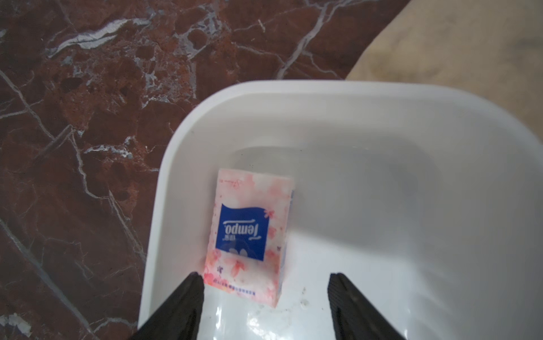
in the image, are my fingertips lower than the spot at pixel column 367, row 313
no

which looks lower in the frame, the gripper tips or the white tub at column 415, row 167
the gripper tips

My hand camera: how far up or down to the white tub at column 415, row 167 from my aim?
up by 3.4cm

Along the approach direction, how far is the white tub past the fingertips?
5.2cm

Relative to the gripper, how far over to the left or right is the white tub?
right by 9.9cm

